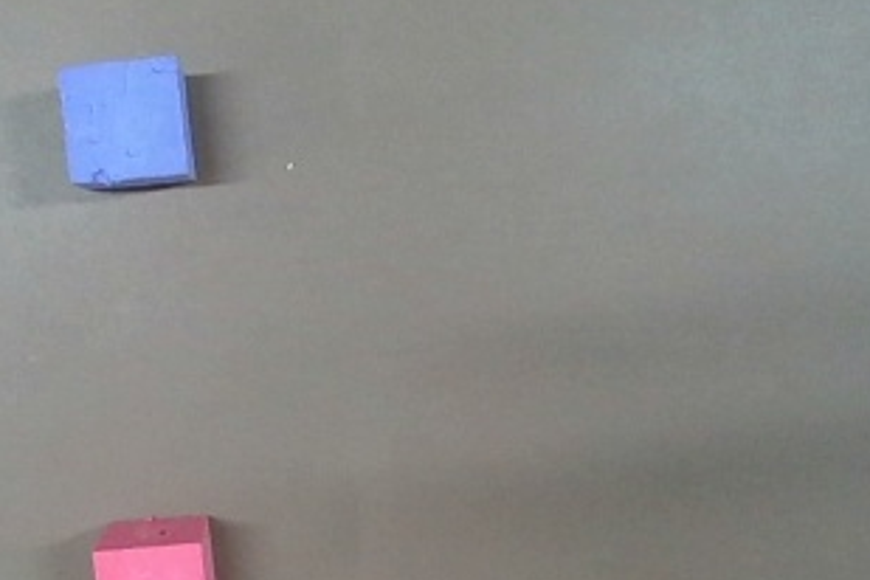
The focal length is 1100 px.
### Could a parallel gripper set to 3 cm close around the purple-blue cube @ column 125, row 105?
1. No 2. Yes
1

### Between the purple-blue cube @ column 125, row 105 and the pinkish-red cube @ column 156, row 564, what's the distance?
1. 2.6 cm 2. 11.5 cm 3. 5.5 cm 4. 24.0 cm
4

